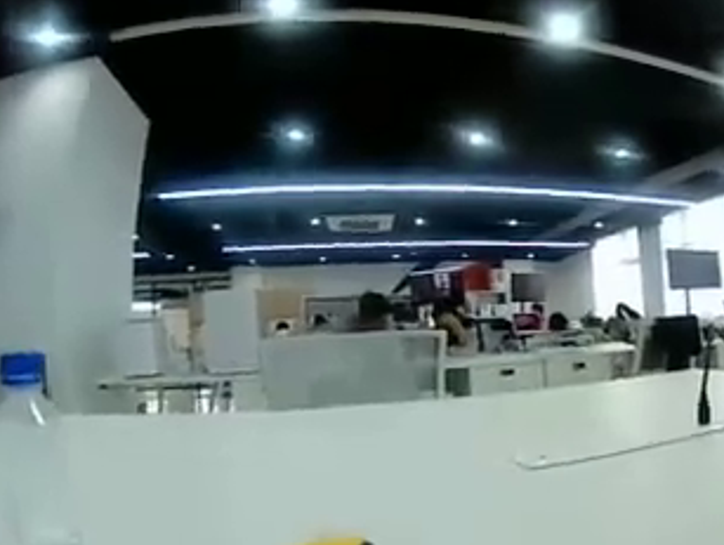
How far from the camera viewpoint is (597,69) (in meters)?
3.311

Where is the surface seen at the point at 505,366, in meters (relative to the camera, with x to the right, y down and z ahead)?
(0.710, 0.473, 2.383)

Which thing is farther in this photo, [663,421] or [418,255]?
[418,255]

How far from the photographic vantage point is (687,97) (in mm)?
3419

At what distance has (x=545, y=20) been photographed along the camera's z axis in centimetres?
279.3

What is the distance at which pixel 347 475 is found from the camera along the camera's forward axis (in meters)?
0.511

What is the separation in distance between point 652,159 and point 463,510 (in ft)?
17.934

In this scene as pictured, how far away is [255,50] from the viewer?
3.389 metres

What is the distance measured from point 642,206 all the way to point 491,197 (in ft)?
6.281

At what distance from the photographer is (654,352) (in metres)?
2.246

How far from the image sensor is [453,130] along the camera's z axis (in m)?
4.556

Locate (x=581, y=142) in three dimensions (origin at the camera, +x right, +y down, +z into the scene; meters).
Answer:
(2.130, -1.350, 4.555)

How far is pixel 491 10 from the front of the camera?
2.792 meters

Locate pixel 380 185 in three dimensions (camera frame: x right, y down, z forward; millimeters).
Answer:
(173, -900, 5177)

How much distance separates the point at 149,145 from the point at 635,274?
5779 mm

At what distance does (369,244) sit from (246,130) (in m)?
2.034

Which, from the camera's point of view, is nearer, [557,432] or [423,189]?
[557,432]

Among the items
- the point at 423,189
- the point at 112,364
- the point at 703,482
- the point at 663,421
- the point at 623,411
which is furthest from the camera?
the point at 423,189

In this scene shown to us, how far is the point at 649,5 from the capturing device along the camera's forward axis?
241.7 centimetres

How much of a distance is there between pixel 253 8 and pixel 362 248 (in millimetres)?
3415

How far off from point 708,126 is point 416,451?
4763 millimetres

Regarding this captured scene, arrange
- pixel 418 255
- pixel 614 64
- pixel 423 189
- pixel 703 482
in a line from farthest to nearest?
pixel 418 255 → pixel 423 189 → pixel 614 64 → pixel 703 482

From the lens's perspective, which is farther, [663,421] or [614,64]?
[614,64]
